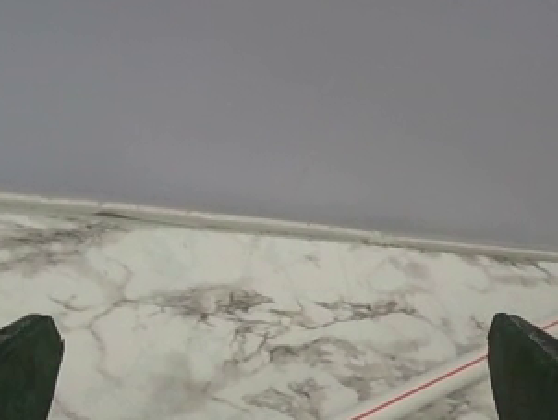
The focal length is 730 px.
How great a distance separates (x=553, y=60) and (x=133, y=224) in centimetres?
37.5

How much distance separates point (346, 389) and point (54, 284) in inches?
9.84

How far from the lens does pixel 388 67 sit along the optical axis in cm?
56.2

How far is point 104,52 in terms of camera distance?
0.517 m

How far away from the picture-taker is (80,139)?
1.907 ft

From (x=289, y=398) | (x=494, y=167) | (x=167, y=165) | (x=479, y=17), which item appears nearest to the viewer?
(x=479, y=17)

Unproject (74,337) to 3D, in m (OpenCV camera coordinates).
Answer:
(-0.153, 0.096, 0.546)

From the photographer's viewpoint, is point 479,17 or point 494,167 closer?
point 479,17

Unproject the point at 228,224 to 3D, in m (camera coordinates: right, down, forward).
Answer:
(-0.046, 0.014, 0.670)

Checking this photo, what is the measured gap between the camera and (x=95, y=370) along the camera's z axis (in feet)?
1.753

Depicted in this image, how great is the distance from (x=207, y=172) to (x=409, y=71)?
191 mm

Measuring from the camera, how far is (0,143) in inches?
22.52

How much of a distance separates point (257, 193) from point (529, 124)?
0.250 meters

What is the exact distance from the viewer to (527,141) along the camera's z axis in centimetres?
65.4

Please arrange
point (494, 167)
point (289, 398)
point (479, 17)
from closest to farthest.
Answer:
point (479, 17), point (289, 398), point (494, 167)

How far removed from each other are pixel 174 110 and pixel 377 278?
25.5 centimetres

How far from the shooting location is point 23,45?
504 mm

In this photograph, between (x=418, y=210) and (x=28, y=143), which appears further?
(x=418, y=210)

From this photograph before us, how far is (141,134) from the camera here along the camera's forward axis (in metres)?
0.584

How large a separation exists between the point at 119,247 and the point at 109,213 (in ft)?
0.121

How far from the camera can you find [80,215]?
0.621 metres

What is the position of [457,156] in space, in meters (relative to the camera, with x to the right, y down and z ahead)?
(0.163, -0.049, 0.659)

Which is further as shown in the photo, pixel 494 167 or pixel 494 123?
pixel 494 167
